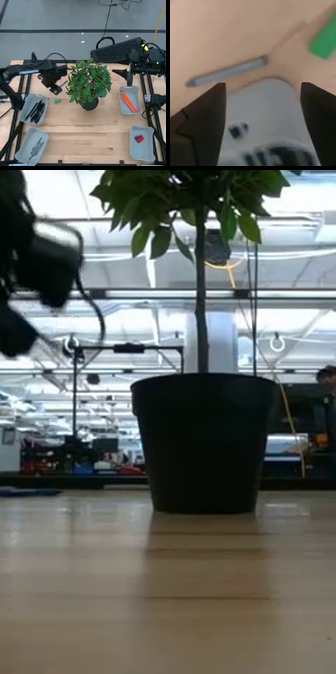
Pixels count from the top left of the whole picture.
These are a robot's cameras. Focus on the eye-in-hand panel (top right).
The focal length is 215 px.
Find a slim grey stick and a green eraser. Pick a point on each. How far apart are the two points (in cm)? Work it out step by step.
Slim grey stick: pixel (227, 71), depth ≈ 21.1 cm
Green eraser: pixel (335, 32), depth ≈ 18.6 cm
Offset in the image plane ≈ 10.3 cm
Depth offset = 21.1 − 18.6 = 2.5 cm
Straight-line distance = √(offset in the image plane² + depth offset²) = √(10.3² + 2.5²) = 10.6 cm
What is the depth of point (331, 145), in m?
0.076
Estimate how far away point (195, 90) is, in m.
0.230
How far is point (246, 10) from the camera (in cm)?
18.2
